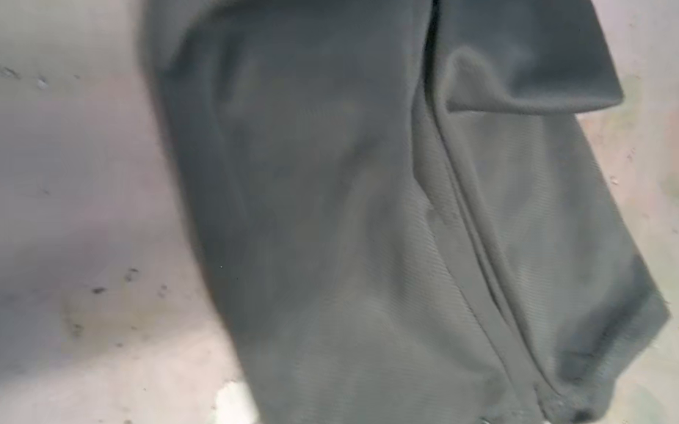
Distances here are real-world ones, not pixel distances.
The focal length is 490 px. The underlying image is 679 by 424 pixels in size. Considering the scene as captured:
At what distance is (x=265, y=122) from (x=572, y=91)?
0.15 m

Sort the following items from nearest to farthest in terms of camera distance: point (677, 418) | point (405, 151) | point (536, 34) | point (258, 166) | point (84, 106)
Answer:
point (84, 106) < point (258, 166) < point (405, 151) < point (536, 34) < point (677, 418)

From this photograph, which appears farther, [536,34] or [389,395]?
[536,34]

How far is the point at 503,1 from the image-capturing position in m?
0.23

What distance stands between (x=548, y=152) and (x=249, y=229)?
16.4 cm

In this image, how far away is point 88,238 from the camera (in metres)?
0.16

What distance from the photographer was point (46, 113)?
154 millimetres

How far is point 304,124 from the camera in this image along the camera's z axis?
0.19 metres

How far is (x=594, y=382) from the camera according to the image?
10.28 inches

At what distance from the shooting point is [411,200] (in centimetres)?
21.2

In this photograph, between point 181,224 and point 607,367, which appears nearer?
point 181,224

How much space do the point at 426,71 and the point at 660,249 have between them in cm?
19.1

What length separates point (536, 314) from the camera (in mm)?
245

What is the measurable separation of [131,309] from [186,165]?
0.160 feet

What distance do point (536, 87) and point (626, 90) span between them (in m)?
0.10

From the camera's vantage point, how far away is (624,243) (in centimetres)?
28.4

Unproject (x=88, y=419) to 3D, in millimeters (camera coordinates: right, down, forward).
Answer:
(-79, 61, 154)

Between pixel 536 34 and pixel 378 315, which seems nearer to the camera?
pixel 378 315

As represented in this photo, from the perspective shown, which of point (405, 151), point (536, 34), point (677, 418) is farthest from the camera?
point (677, 418)

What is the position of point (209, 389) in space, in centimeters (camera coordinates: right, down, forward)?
(-4.6, 5.8, 17.2)

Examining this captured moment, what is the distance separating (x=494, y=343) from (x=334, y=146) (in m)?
0.11

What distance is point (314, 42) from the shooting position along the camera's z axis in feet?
0.63

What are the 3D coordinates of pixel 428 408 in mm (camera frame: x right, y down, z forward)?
(37, 78, 211)
